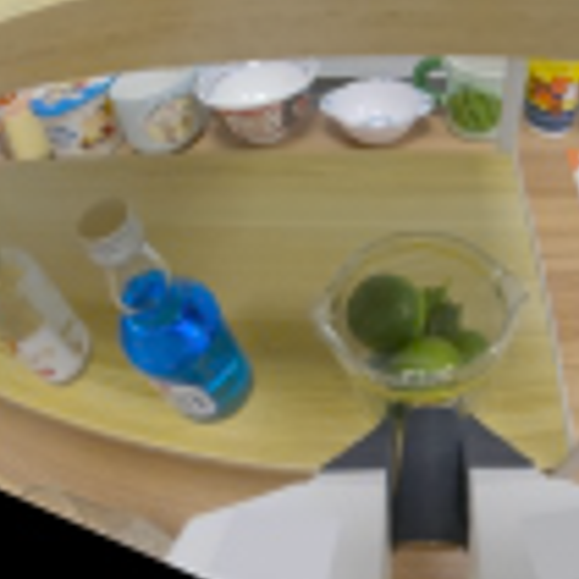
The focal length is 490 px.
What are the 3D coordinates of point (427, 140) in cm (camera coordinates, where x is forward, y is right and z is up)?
(53.1, 16.0, 17.4)

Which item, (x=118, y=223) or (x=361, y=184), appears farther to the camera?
(x=361, y=184)

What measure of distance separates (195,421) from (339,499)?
0.359 feet

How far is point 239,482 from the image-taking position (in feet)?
1.10

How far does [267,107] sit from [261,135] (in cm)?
5.5

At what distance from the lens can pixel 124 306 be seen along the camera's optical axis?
0.492ft

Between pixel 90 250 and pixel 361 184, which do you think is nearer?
pixel 90 250

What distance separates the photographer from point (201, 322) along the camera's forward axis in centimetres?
16.1

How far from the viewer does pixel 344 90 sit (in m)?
0.55

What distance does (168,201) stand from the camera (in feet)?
0.95

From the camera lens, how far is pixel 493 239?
225mm

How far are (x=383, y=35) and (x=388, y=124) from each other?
1.618 feet

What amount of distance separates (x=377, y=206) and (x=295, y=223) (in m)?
0.05

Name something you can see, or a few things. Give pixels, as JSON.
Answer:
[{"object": "glass bowl", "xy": [421, 311]}]

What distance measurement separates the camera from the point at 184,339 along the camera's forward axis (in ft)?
0.52

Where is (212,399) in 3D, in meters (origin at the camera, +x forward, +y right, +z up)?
(0.180, -0.031, -0.042)

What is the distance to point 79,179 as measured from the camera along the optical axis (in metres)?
0.32

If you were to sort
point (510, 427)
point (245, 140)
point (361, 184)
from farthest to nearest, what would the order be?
point (245, 140)
point (361, 184)
point (510, 427)
